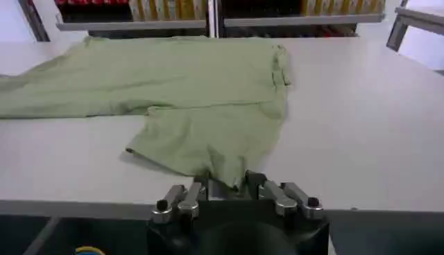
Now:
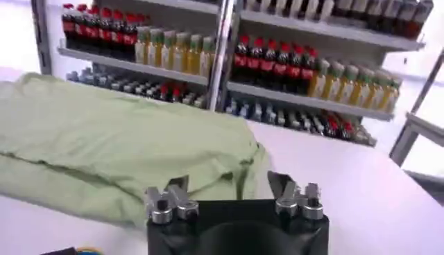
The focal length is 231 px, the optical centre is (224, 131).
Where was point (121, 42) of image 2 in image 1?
[114, 3]
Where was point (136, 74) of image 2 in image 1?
[136, 32]
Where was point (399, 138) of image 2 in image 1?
[391, 35]
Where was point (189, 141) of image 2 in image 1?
[220, 57]
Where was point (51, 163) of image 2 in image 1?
[143, 83]
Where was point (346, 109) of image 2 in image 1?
[339, 20]
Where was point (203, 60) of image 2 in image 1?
[197, 3]
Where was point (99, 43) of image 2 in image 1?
[93, 9]
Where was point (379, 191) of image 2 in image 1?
[365, 60]
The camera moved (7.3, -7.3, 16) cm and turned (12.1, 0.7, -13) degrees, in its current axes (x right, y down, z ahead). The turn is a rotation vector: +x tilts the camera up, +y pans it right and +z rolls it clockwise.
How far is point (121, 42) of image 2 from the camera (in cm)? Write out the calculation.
Same point in image 1: (114, 3)
Lens distortion: small
Without the rotation = (114, 3) rotated by (-12.1, -0.7, 13) degrees = (145, 41)
Parallax in x = 145 − 121 = 24 px
Pixels from centre = 145 − 224 = -79 px
Depth = (focal length × move right − pixels from centre × move ahead) ÷ parallax = (231 × 7.3 − (-79) × 16) ÷ 24 = (1686.3 − (-1264)) ÷ 24 = 2950.3 ÷ 24 = 122.9 cm
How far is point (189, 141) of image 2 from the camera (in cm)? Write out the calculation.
Same point in image 1: (220, 57)
Lens distortion: small
Without the rotation = (220, 57) rotated by (-12.1, -0.7, 13) degrees = (228, 108)
Parallax in x = 228 − 189 = 39 px
Pixels from centre = 228 − 224 = 4 px
Depth = (focal length × move right − pixels from centre × move ahead) ÷ parallax = (231 × 7.3 − 4 × 16) ÷ 39 = (1686.3 − 64) ÷ 39 = 1622.3 ÷ 39 = 41.6 cm
